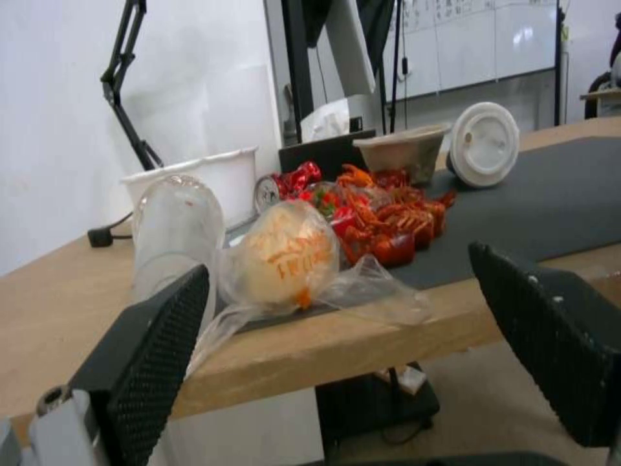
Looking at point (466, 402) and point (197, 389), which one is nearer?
point (197, 389)

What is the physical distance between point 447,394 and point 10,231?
1.476 m

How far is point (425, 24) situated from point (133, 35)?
8.019 feet

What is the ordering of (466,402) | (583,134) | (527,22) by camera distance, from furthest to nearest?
(527,22) > (466,402) > (583,134)

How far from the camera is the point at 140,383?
75 millimetres

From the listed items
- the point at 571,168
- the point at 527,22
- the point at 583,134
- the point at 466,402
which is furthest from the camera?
the point at 527,22

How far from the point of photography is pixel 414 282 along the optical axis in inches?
9.82

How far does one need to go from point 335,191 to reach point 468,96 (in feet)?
9.874

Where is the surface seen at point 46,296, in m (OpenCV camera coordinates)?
(-0.342, 0.053, 0.401)

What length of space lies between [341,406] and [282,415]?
275 mm

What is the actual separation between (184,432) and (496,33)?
2.966 m

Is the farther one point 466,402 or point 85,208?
point 466,402

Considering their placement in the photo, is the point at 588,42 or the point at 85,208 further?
the point at 588,42

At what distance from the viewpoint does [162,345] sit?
86 millimetres

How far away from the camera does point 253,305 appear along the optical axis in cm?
22.9

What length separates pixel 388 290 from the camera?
0.231 m

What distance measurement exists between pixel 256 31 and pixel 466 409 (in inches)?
46.59

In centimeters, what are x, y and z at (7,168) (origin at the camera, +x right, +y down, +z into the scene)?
(-77.2, -13.8, 78.8)

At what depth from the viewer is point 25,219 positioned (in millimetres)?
816

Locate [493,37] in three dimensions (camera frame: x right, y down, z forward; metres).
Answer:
(1.463, -1.226, 2.519)

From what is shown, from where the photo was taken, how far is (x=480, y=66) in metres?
2.559

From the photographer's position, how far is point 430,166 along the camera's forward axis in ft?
1.721

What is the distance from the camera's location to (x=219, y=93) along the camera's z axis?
0.754 meters
